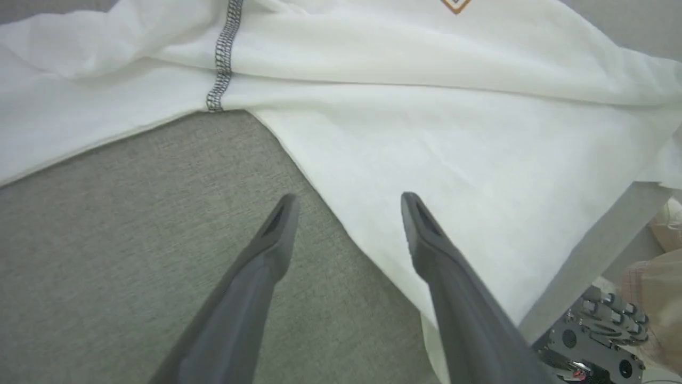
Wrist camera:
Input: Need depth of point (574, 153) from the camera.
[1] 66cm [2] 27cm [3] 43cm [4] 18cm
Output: 4
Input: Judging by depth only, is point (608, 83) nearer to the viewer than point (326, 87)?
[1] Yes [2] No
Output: 2
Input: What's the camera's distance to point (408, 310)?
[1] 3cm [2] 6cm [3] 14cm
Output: 3
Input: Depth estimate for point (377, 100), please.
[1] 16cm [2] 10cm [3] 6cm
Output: 1
